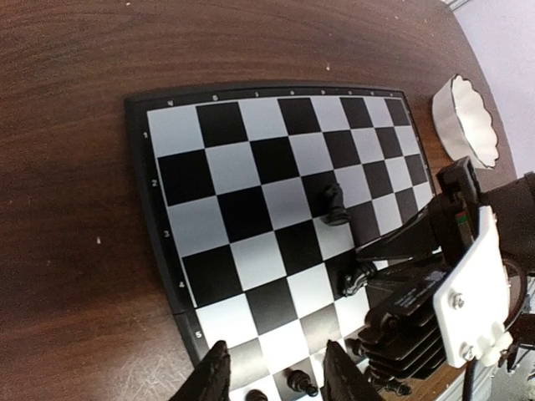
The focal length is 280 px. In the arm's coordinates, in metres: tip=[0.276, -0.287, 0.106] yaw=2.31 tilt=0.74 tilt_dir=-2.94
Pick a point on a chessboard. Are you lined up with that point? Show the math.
Chessboard: pixel (236, 163)
Where the gripper would land if lowered straight down: (223, 316)
Error right in the image ≈ 0.005 m
Error up in the image ≈ 0.099 m
Image right, in the arm's axes = (cos(yaw), sin(yaw)) = (cos(2.31), sin(2.31)) = (-0.674, 0.739)
Image up, in the arm's axes = (-sin(yaw), cos(yaw)) = (-0.739, -0.674)
Move = error right × image right + error up × image up = 0.005 × (-0.674, 0.739) + 0.099 × (-0.739, -0.674) = (-0.077, -0.063) m
Goal = tip + move = (0.276, -0.287) + (-0.077, -0.063) = (0.199, -0.350) m
Length of the move = √((-0.077)² + (-0.063)²) = 0.099 m
Lined up (within 0.02 m)? 0.099 ≥ 0.02, so no
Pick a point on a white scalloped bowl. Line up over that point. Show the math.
White scalloped bowl: pixel (469, 110)
Where the gripper would land if lowered straight down: (223, 316)
Error right in the image ≈ 0.358 m
Error up in the image ≈ 0.253 m
Image right, in the arm's axes = (cos(yaw), sin(yaw)) = (cos(2.31), sin(2.31)) = (-0.674, 0.739)
Image up, in the arm's axes = (-sin(yaw), cos(yaw)) = (-0.739, -0.674)
Move = error right × image right + error up × image up = 0.358 × (-0.674, 0.739) + 0.253 × (-0.739, -0.674) = (-0.428, 0.094) m
Goal = tip + move = (0.276, -0.287) + (-0.428, 0.094) = (-0.152, -0.193) m
Length of the move = √((-0.428)² + 0.094²) = 0.438 m
Lined up before the move (within 0.02 m)? 0.438 ≥ 0.02, so no
